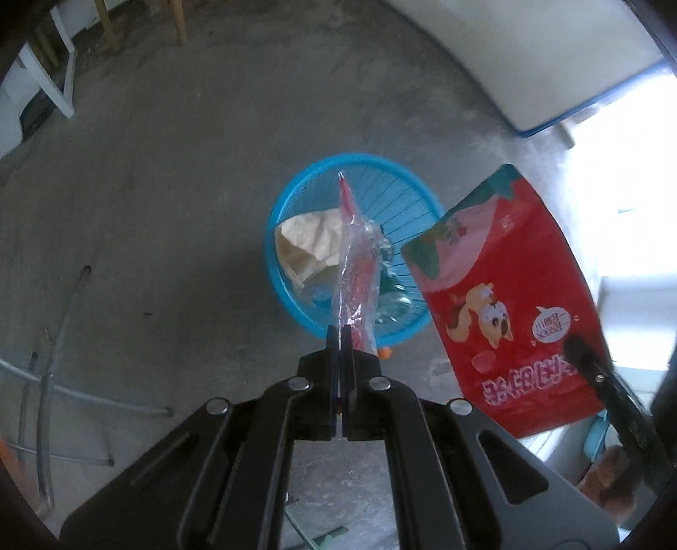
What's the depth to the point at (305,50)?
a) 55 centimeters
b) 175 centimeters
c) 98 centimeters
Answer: a
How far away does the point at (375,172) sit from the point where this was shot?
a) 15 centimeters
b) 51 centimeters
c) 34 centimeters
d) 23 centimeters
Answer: c
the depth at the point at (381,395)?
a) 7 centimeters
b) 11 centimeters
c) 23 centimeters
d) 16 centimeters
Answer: a
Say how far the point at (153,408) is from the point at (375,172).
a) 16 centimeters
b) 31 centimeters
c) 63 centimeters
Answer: c
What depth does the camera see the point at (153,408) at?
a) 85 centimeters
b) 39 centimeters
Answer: b
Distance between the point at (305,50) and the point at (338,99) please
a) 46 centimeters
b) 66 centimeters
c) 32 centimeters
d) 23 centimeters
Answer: d
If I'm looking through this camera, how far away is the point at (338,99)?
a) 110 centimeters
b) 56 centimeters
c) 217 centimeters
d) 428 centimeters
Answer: b
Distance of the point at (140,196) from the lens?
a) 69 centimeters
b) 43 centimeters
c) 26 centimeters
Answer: b
